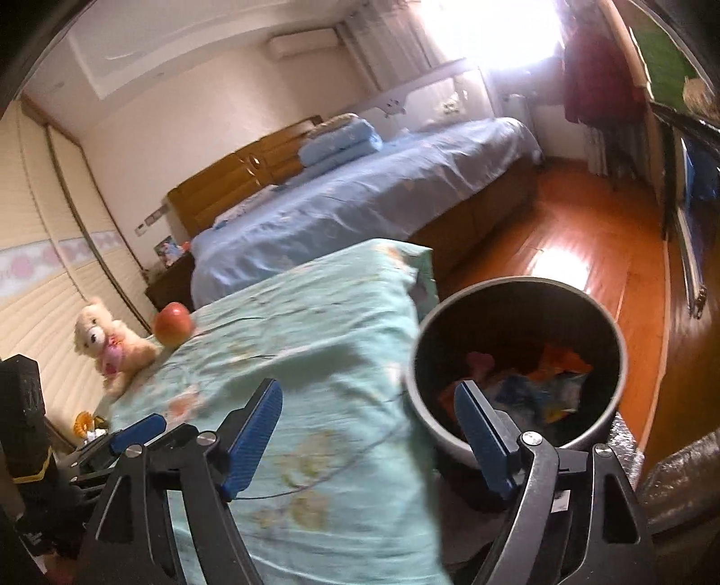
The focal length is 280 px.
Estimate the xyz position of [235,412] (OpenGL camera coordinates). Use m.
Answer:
(-0.047, -0.037, -0.088)

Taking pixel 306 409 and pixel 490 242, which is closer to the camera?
pixel 306 409

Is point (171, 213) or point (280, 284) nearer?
point (280, 284)

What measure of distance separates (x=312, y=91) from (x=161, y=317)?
10.069ft

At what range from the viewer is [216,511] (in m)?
0.04

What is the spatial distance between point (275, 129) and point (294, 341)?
2824 millimetres

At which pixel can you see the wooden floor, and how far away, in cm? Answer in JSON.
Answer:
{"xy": [581, 252], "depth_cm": 88.2}

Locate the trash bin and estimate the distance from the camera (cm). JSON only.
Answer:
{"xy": [518, 288], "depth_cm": 27.1}

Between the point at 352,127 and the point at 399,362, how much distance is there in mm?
1731

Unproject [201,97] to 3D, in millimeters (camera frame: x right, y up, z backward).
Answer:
(-1588, 2059, -1746)

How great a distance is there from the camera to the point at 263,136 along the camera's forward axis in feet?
7.24

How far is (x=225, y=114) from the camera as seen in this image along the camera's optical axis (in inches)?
76.81

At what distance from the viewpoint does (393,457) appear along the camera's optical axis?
169 millimetres

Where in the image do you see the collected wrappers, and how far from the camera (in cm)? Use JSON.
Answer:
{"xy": [540, 387], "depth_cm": 23.5}

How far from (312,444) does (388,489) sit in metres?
0.07

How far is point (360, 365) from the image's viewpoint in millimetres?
235

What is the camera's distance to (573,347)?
0.777ft

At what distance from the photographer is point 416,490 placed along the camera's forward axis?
15.5cm

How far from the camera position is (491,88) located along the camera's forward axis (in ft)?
3.71

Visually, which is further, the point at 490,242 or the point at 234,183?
the point at 234,183
